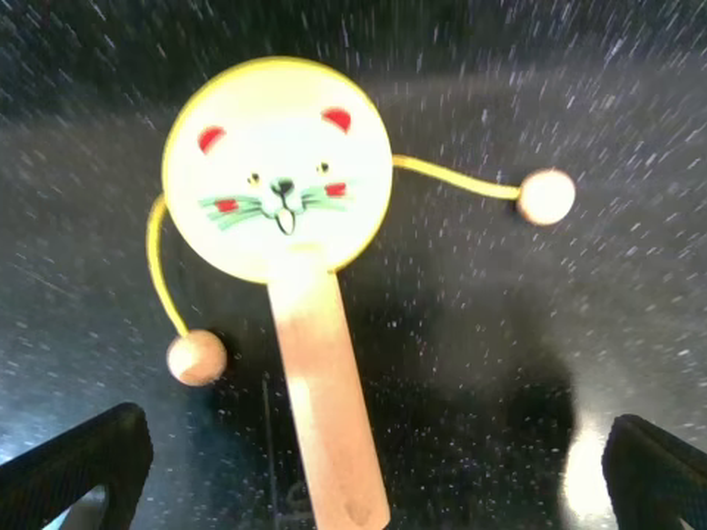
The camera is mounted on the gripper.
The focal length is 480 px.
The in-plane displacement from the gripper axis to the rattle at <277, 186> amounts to 1 inch left and 2 inches up.
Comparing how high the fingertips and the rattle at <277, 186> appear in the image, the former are lower.
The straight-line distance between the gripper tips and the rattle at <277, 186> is 2 inches.
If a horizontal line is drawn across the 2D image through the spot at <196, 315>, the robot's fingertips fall below it.
